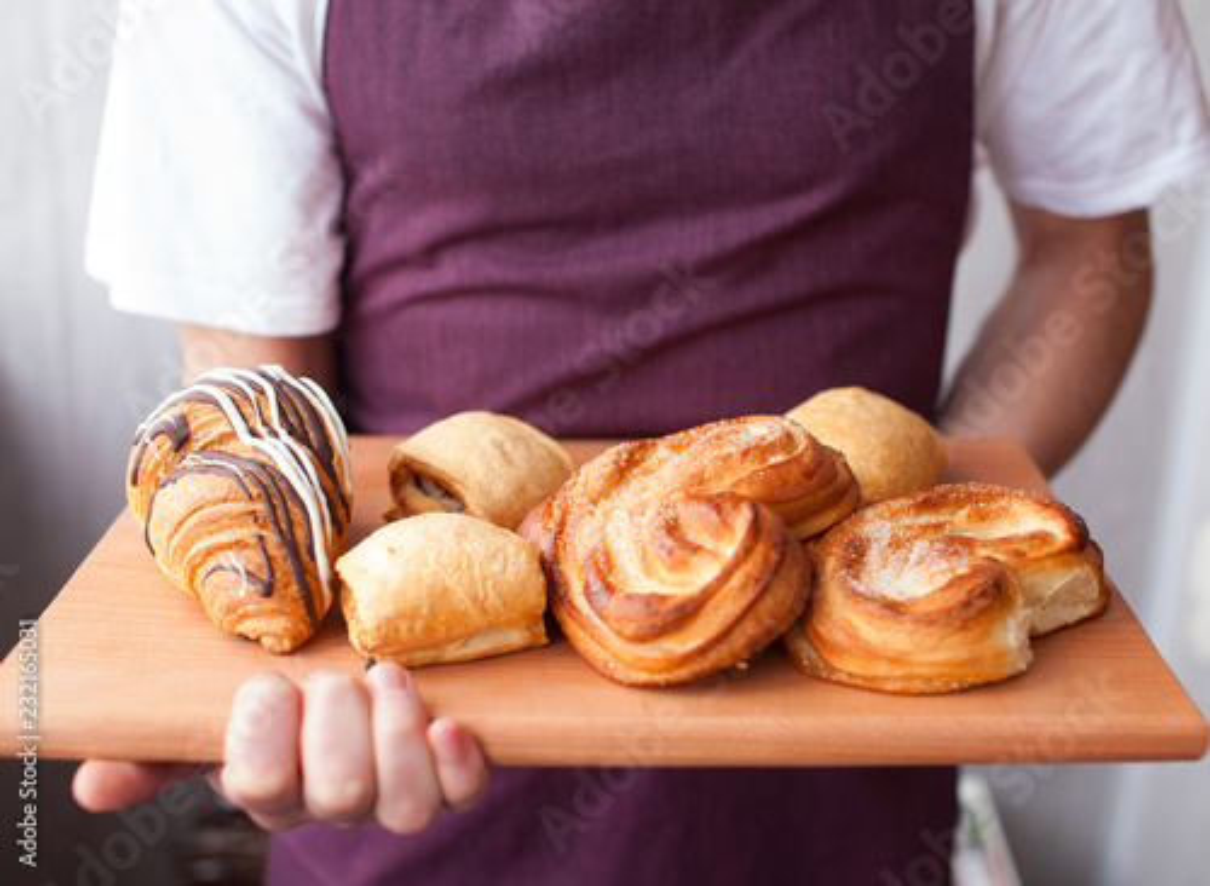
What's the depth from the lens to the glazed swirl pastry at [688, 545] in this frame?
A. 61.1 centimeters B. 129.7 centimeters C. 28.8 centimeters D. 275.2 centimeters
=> A.
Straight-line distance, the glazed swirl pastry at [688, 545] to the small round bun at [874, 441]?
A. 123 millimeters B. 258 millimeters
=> A.
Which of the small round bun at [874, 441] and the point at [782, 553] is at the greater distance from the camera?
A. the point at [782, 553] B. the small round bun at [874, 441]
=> B.
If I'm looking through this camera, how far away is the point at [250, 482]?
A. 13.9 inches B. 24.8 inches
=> B.
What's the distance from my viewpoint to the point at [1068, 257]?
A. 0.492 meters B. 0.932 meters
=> B.
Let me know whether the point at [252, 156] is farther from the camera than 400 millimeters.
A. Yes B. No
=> A.
